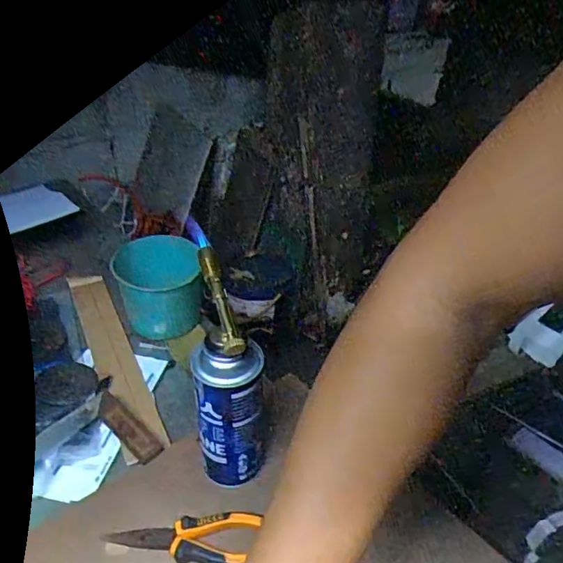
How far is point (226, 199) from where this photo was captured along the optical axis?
1.30 m

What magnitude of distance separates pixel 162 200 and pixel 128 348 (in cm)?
64.2

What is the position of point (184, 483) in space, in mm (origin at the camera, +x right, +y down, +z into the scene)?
(-103, 215, 553)

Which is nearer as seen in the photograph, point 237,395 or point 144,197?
point 237,395

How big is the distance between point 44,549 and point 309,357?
125.2 centimetres

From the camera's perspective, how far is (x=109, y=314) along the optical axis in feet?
2.58

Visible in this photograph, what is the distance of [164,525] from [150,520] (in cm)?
1.6

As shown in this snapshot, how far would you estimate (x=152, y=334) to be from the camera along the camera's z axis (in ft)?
2.41

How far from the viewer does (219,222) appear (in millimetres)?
1335

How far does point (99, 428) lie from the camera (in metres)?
0.60

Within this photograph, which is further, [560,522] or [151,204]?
[151,204]

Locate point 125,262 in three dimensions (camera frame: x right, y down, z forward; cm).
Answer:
(-20.4, -2.5, 68.4)

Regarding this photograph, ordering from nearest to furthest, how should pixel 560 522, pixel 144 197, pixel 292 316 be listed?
pixel 560 522 → pixel 144 197 → pixel 292 316

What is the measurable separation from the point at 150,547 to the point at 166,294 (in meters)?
0.31

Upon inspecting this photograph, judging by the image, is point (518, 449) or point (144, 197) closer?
point (518, 449)

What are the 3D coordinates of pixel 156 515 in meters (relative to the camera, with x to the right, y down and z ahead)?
(-0.125, 0.234, 0.523)

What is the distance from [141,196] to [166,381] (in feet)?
2.25

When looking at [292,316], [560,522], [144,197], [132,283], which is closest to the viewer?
[560,522]

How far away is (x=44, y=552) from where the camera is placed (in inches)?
19.10

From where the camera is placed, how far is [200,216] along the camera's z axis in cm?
130.3

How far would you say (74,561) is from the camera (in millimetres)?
480

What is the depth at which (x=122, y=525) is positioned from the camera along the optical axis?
1.666 ft

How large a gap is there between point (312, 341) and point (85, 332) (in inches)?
39.80
